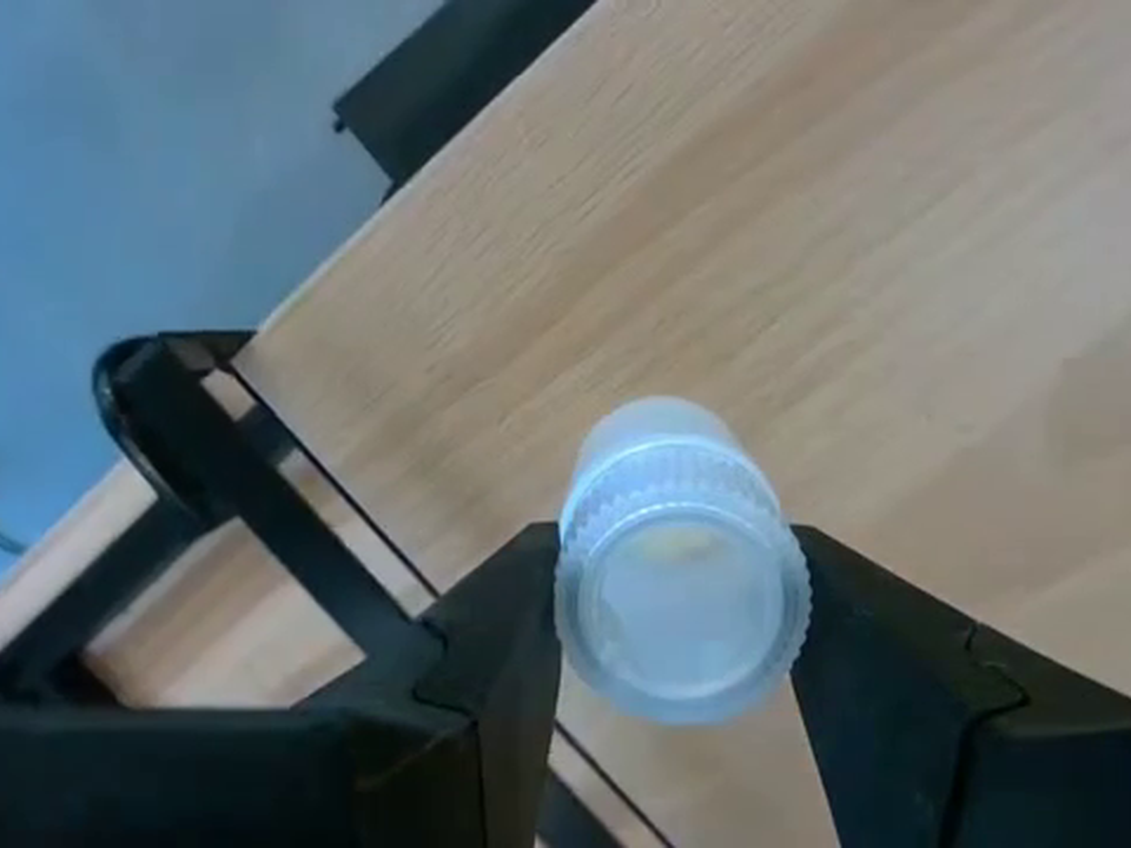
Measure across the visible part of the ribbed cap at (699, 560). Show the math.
Actual size ≈ 2.9 cm
Endpoints: (559, 560), (804, 560)
Size in pixels = 804 - 559 = 245 px
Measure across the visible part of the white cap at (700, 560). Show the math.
Actual size ≈ 2.9 cm
Endpoints: (559, 560), (804, 560)
Size in pixels = 804 - 559 = 245 px
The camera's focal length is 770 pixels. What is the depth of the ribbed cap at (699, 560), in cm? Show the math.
Distance = focal length · actual size / size in pixels = 770 · 2.9 / 245 = 9.1 cm
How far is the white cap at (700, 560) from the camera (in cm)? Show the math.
Distance = focal length · actual size / size in pixels = 770 · 2.9 / 245 = 9.1 cm
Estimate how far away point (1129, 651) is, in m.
0.160
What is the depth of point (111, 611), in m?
0.333
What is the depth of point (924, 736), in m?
0.067
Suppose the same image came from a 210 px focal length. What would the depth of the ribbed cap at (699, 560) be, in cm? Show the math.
Distance = focal length · actual size / size in pixels = 210 · 2.9 / 245 = 2.5 cm
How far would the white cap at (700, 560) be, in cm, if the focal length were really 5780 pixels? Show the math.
Distance = focal length · actual size / size in pixels = 5780 · 2.9 / 245 = 68.4 cm
